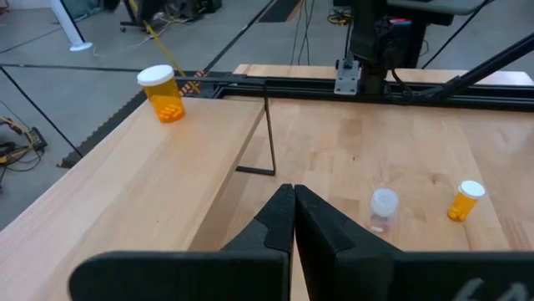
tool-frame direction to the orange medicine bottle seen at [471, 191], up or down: down
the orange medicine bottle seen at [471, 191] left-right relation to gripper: right
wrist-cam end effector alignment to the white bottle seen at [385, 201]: right: 5.5 inches and down: 4.9 inches
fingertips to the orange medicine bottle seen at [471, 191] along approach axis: 8.2 inches
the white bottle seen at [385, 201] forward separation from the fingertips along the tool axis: 8.3 inches
